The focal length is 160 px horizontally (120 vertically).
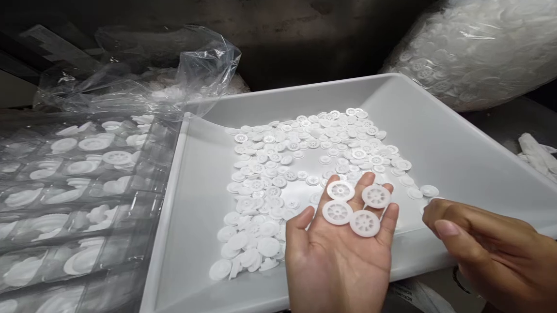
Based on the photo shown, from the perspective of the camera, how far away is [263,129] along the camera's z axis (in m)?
0.388

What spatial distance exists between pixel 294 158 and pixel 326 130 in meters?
0.118

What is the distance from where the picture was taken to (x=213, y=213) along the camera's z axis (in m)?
0.257

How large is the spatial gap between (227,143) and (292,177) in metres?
0.172

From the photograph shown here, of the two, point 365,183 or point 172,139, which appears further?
point 172,139

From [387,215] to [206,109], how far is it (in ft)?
1.024

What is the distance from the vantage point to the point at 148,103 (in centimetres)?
30.8

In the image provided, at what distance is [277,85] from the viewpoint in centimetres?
54.5

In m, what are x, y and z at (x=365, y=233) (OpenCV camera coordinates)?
(0.075, 0.089, 0.124)

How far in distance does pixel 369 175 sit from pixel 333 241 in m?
0.089

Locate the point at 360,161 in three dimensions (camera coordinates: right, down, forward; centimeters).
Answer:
(16.6, 1.5, 29.1)

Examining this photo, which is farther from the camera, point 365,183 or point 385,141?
point 385,141

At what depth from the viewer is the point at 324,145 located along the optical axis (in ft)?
1.103

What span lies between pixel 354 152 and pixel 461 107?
0.278 m

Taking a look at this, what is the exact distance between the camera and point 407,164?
0.267 meters

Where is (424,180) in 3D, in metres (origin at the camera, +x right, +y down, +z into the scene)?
(0.263, 0.059, 0.242)

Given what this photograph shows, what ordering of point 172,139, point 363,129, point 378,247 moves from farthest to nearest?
point 363,129, point 172,139, point 378,247

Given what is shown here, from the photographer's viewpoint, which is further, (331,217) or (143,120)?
(143,120)

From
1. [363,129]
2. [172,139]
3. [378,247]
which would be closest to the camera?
[378,247]

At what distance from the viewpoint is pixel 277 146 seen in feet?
1.154

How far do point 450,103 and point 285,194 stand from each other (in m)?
0.434

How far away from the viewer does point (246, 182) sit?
31.3 centimetres

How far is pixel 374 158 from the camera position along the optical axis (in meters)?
0.288
